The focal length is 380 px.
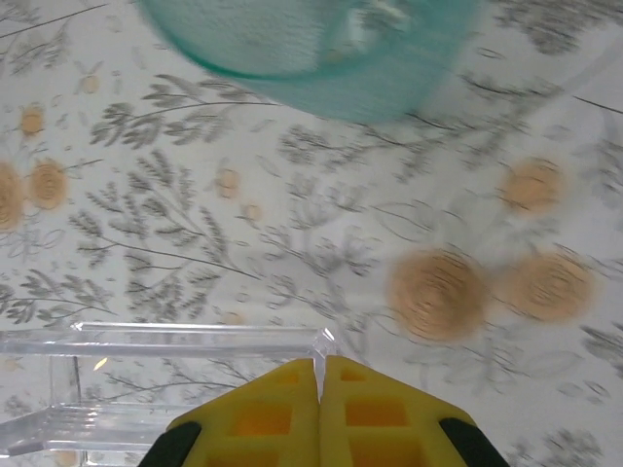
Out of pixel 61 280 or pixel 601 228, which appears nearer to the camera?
pixel 601 228

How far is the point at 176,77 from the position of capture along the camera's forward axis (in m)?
0.187

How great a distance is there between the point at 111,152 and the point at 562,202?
0.700 ft

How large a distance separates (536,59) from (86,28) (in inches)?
8.63

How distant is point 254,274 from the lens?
0.596 feet

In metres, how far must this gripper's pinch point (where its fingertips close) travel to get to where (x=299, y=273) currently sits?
0.084

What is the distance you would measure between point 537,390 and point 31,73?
302mm

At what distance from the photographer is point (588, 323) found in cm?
14.0

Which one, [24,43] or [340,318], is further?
[24,43]

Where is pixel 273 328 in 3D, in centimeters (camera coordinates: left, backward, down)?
(2.0, -18.1, 4.5)

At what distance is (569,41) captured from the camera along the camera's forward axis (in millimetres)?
135

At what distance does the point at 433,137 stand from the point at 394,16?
5.1 centimetres

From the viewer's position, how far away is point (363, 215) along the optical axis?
0.536 ft

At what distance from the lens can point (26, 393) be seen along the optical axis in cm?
23.4

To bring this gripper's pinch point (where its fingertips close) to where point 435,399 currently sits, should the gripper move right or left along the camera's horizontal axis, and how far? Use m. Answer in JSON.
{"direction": "right", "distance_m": 0.021}

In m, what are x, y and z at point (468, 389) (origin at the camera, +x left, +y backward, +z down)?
(-0.064, -0.155, 0.064)

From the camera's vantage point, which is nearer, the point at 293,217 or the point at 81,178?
the point at 293,217

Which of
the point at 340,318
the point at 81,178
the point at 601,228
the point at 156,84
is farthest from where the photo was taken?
the point at 81,178

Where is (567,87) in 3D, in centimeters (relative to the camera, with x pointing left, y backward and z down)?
(-9.2, -13.6, -5.3)

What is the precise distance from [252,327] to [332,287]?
0.045 m

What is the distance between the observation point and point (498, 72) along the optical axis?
5.62 inches

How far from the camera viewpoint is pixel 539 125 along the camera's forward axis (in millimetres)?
140

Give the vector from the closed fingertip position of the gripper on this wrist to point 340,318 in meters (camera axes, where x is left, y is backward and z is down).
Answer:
(-0.010, -0.077, 0.003)

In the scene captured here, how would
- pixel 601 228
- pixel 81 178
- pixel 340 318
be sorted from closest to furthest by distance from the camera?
pixel 601 228 < pixel 340 318 < pixel 81 178

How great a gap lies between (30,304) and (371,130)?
9.00 inches

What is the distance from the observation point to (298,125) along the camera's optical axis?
0.169m

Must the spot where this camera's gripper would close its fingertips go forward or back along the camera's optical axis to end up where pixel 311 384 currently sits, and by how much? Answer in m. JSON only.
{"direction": "back", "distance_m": 0.017}
